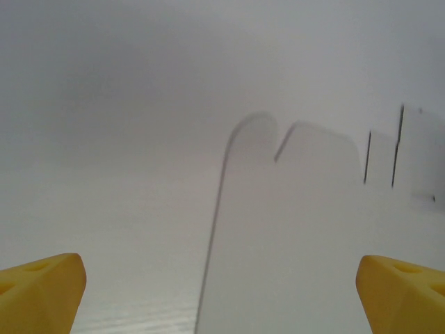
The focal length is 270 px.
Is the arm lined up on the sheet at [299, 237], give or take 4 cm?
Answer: No.
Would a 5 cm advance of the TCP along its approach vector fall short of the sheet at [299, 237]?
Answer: Yes.
